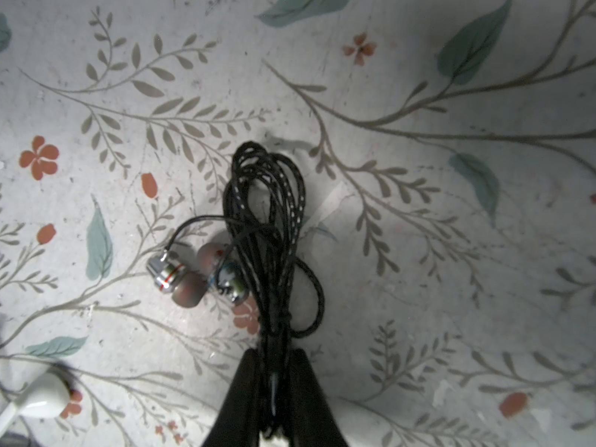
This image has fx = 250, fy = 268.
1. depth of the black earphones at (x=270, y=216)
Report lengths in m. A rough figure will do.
around 0.09 meters
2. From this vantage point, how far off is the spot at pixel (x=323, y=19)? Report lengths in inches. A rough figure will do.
around 4 inches
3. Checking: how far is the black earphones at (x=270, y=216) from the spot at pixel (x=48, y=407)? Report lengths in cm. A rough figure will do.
around 11 centimeters
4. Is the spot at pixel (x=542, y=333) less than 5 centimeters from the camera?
no
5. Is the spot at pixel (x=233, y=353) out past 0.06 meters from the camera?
yes
